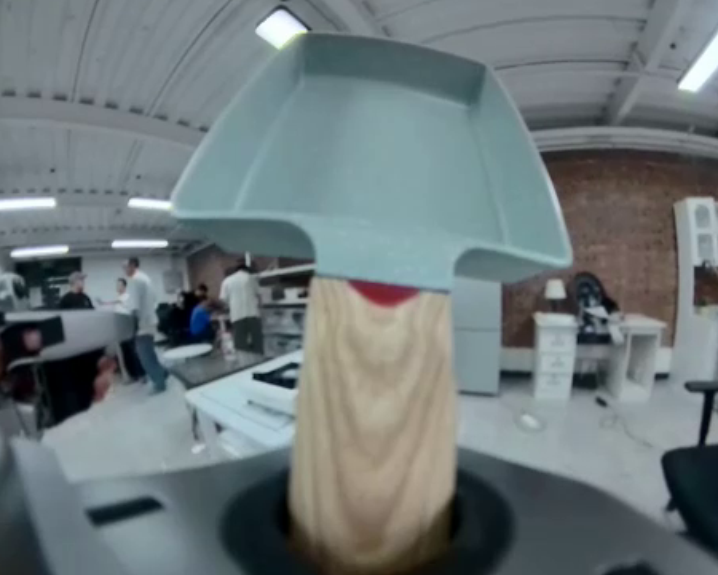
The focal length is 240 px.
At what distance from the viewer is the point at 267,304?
135.74 inches

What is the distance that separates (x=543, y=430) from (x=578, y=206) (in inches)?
84.89

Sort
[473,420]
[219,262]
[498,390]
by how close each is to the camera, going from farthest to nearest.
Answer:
[219,262] > [498,390] > [473,420]

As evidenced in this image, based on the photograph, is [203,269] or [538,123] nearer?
[538,123]

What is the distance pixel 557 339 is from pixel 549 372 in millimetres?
317

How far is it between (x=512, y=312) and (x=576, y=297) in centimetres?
67.4

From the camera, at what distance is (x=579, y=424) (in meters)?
1.22

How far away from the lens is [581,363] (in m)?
1.78

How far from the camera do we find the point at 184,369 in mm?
1527

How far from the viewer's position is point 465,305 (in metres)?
2.02

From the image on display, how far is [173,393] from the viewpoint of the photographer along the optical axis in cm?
252.3

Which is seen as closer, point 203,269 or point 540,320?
point 540,320

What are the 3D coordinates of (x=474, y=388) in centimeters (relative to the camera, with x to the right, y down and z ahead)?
(108.3, 93.9, 196.8)

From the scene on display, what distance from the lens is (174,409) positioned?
211.2cm

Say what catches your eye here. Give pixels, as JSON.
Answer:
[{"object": "pan", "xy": [369, 170]}]

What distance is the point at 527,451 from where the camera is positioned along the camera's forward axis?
1.14 meters

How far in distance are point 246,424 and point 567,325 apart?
2.27 m

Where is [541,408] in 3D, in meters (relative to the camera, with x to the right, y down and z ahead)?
(1.561, 1.005, 1.563)
